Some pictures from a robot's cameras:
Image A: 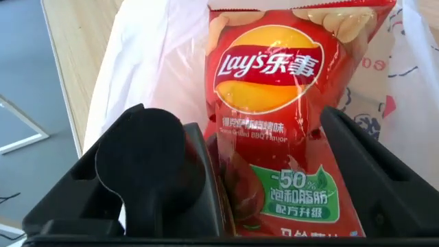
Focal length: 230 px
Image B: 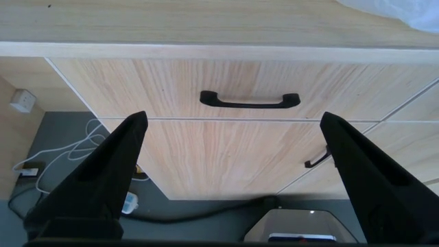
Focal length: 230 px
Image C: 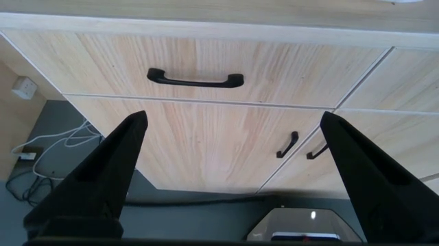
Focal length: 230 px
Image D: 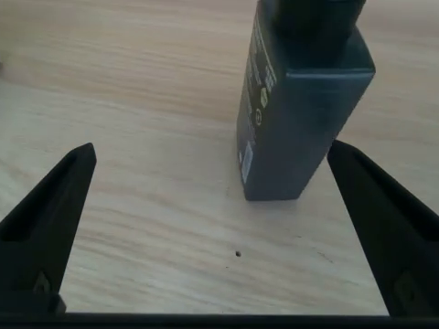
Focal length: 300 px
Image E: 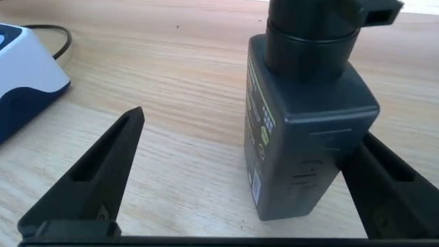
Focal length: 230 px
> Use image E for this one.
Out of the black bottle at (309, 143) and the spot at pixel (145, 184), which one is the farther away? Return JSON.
{"answer": "spot at pixel (145, 184)"}
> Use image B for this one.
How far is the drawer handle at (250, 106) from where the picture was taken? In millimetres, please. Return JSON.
{"answer_mm": 282}
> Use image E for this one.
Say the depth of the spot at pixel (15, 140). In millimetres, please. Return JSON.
{"answer_mm": 206}
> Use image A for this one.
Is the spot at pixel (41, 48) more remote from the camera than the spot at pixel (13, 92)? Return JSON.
{"answer": true}
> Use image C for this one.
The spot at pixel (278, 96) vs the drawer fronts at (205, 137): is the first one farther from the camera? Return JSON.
{"answer": false}
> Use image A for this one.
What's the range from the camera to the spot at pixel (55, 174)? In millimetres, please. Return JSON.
{"answer_mm": 1197}
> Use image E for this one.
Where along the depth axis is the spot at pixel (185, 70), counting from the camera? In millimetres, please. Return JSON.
{"answer_mm": 271}
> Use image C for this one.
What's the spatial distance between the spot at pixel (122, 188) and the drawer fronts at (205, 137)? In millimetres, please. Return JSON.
{"answer_mm": 373}
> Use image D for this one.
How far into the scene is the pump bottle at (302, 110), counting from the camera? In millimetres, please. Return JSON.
{"answer_mm": 126}
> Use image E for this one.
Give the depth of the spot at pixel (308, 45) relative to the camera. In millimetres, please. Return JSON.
{"answer_mm": 69}
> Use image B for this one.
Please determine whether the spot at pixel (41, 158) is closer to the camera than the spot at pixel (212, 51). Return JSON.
{"answer": false}
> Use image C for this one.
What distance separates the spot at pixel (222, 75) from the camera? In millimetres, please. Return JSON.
{"answer_mm": 299}
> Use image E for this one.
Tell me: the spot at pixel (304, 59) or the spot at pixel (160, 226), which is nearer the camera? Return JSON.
{"answer": "spot at pixel (304, 59)"}
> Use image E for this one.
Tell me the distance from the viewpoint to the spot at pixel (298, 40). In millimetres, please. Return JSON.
{"answer_mm": 69}
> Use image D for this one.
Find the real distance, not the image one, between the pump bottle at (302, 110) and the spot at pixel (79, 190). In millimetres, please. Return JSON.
{"answer_mm": 92}
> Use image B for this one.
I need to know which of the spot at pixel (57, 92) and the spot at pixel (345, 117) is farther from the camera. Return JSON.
{"answer": "spot at pixel (57, 92)"}
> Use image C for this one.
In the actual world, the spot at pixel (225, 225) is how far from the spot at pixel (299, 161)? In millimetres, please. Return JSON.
{"answer_mm": 504}
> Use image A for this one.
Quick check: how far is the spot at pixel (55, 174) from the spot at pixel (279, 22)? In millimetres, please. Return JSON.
{"answer_mm": 1428}
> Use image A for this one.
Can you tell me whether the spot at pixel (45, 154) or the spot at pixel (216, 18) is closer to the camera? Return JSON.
{"answer": "spot at pixel (216, 18)"}
